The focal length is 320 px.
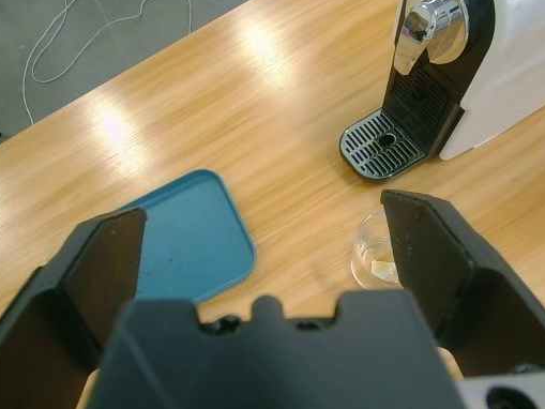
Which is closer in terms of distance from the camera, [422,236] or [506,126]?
[422,236]

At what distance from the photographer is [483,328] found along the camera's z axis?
7.6 centimetres

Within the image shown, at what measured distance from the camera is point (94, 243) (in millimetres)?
86

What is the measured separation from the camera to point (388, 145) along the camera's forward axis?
0.390m

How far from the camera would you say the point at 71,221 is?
0.446 metres

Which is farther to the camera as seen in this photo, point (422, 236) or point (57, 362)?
point (422, 236)

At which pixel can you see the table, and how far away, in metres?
(167, 114), 0.497 metres

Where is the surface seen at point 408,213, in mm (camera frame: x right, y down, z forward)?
(45, 3, 105)

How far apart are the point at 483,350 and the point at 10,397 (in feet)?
0.340

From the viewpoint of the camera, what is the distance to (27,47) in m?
1.882

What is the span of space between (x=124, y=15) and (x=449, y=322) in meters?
2.244

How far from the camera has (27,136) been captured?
52.5 centimetres

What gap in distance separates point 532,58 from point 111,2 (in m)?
2.253

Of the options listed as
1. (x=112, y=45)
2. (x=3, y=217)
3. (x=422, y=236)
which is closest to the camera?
(x=422, y=236)

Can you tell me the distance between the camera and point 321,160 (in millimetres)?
424

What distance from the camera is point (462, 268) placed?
78mm

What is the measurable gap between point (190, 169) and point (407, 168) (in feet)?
0.928

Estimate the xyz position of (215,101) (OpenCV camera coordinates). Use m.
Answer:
(-0.086, -0.155, 0.492)
